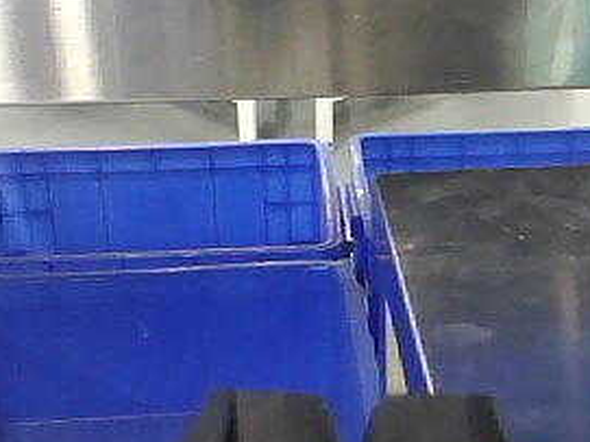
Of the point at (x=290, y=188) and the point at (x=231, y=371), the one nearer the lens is the point at (x=231, y=371).
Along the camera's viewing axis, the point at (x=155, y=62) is 53.1 cm out.
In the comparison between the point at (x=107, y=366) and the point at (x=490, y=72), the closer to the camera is the point at (x=490, y=72).
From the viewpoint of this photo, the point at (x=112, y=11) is 52.8 cm away.
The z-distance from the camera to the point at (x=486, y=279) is 46.1 cm.
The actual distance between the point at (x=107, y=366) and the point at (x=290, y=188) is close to 35.4 cm.
